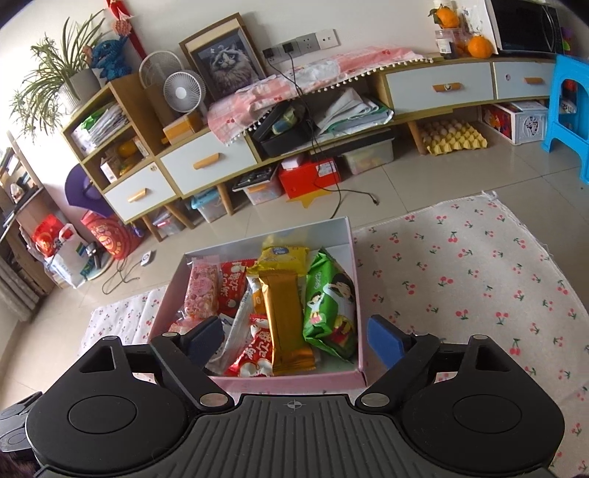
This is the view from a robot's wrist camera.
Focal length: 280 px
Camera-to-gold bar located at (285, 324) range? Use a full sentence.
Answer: The gold bar located at (285, 324) has a depth from the camera of 24.6 centimeters.
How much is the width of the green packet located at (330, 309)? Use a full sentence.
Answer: The width across the green packet located at (330, 309) works out to 4.7 centimeters.
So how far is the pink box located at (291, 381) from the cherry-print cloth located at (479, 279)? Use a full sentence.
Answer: The cherry-print cloth located at (479, 279) lies at a distance from the pink box located at (291, 381) of about 21.6 centimeters.
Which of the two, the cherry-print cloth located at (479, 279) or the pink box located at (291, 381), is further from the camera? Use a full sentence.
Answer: In terms of distance to the camera, between the cherry-print cloth located at (479, 279) and the pink box located at (291, 381) the larger belongs to the cherry-print cloth.
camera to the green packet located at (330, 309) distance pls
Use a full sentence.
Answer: The green packet located at (330, 309) sits 23.1 centimeters from the camera.
